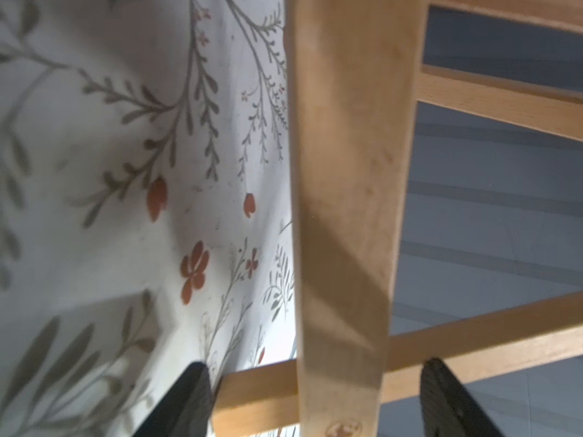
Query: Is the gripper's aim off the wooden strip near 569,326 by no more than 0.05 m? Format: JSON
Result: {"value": false}
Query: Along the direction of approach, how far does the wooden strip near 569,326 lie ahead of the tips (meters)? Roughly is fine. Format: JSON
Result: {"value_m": 0.03}
